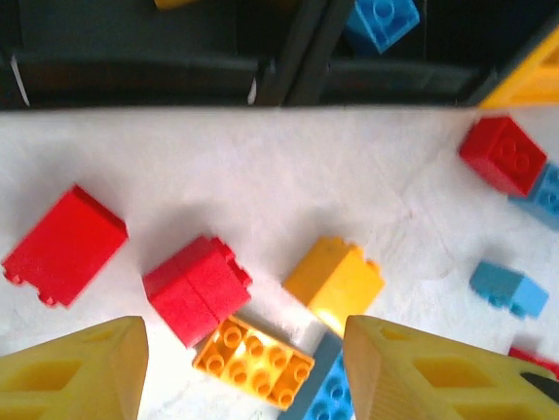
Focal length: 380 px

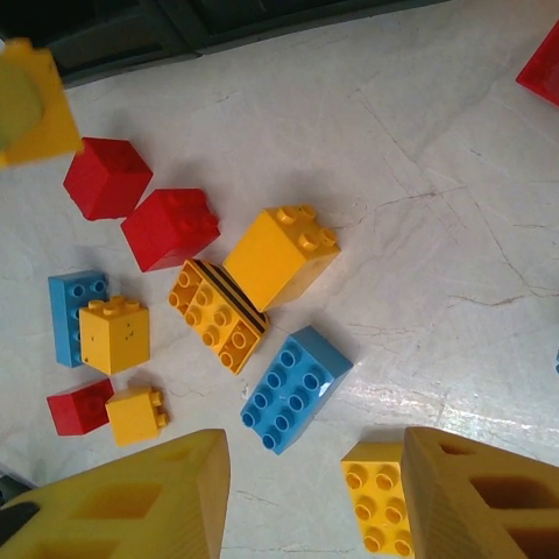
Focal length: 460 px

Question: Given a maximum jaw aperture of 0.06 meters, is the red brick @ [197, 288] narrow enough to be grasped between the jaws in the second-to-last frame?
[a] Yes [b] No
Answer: [a] Yes

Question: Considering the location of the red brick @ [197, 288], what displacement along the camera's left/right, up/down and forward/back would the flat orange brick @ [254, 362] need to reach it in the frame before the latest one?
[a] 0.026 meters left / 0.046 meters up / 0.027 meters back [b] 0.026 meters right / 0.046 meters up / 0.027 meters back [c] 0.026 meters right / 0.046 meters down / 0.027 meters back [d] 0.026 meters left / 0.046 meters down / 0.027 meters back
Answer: [a] 0.026 meters left / 0.046 meters up / 0.027 meters back

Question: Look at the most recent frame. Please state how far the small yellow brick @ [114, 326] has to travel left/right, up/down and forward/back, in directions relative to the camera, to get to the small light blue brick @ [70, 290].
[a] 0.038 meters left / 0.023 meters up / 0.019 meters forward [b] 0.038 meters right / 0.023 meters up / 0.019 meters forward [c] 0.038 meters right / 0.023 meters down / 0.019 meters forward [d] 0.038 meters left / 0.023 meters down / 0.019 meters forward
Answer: [a] 0.038 meters left / 0.023 meters up / 0.019 meters forward

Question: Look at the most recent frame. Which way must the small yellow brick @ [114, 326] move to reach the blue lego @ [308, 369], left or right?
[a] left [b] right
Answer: [b] right

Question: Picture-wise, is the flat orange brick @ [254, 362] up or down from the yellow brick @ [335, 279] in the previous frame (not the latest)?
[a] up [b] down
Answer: [b] down

